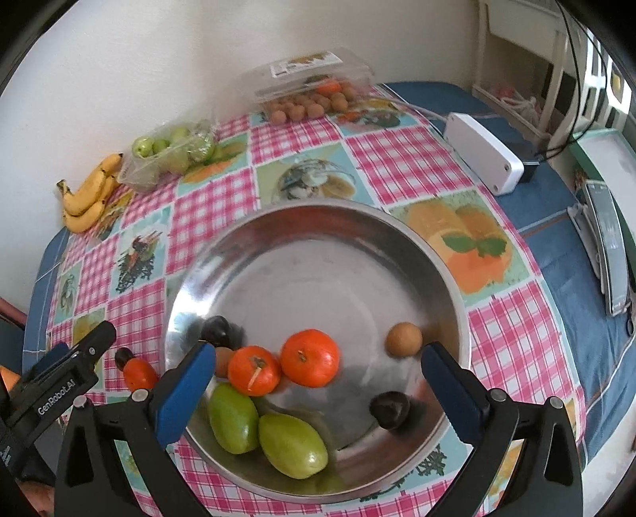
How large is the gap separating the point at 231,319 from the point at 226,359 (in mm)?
45

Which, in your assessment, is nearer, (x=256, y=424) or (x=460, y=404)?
(x=460, y=404)

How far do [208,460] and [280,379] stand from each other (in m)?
0.087

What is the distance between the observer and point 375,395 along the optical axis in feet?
0.515

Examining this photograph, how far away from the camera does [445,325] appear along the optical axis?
14.9cm

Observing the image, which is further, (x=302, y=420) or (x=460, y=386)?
(x=302, y=420)

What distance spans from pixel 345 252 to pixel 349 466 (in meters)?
0.170

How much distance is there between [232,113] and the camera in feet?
1.217

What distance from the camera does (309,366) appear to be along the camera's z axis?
0.144 metres

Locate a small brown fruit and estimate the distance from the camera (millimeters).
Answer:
(403, 338), 152 millimeters

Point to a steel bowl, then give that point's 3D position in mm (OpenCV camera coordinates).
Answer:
[318, 222], at (1, -44, 208)

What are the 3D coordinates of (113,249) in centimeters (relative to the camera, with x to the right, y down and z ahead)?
(-31.8, -3.8, 28.4)

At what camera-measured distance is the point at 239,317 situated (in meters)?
0.201

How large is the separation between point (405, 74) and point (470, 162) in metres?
0.301

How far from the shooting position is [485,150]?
199 millimetres

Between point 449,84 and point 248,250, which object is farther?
point 449,84

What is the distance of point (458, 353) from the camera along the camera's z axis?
0.130 meters

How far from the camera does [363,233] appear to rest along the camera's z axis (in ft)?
0.648

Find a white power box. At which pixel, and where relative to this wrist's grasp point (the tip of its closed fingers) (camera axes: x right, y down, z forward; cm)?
(483, 153), offset (18.7, -17.2, 7.5)

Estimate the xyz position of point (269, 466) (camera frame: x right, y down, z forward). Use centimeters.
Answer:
(-3.4, 13.8, 13.2)
